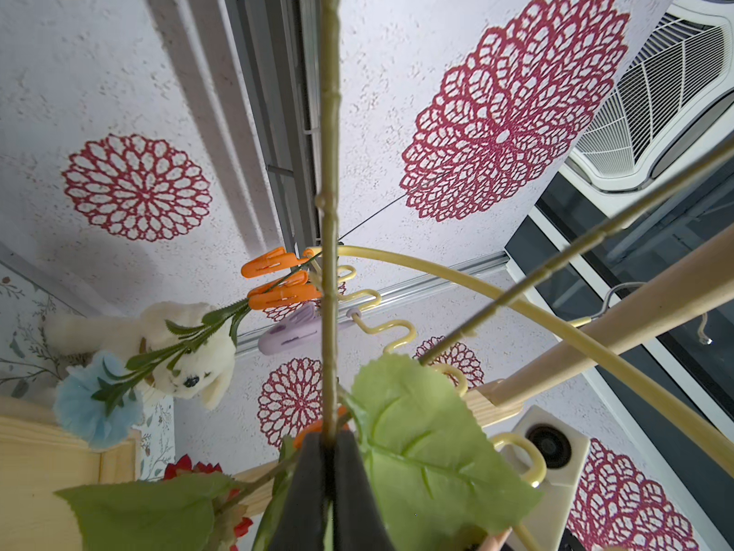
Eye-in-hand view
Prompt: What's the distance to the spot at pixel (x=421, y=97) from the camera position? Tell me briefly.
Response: About 44.3 centimetres.

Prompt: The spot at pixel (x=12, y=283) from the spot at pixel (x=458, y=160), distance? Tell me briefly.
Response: Looks like 66.8 centimetres.

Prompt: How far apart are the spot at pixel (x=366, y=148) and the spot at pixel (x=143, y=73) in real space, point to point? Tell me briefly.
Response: 29.0 centimetres or so.

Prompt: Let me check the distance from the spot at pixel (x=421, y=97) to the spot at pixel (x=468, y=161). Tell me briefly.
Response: Approximately 18.7 centimetres.

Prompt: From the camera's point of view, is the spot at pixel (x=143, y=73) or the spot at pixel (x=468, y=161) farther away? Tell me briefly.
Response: Looks like the spot at pixel (x=468, y=161).

